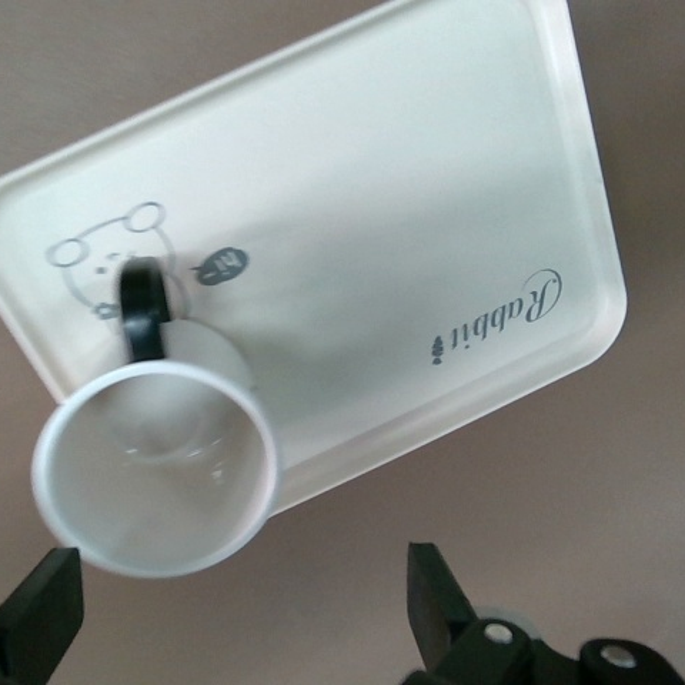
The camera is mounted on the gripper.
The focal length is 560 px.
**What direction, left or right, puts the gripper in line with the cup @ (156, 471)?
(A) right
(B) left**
B

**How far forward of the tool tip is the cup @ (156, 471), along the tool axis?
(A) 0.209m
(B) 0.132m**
B

